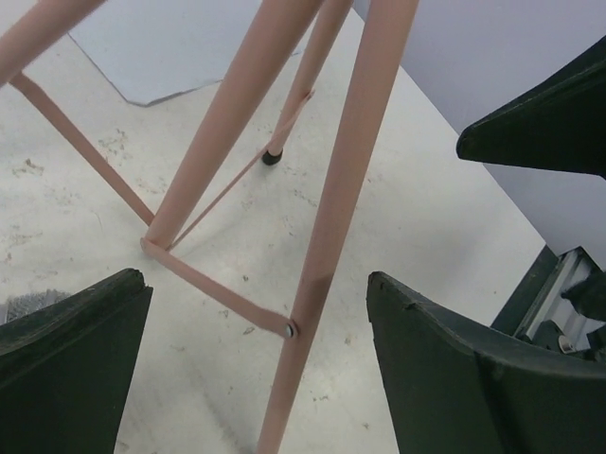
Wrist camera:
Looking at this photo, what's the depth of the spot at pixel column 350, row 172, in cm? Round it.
14 cm.
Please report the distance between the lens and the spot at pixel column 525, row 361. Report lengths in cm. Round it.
7 cm.
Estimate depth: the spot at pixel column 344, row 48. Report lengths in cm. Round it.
62 cm.
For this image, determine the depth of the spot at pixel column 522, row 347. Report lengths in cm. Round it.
8 cm.
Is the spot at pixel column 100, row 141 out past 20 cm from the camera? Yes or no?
Yes.
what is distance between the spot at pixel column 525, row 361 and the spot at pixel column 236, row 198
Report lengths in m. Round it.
0.33 m.
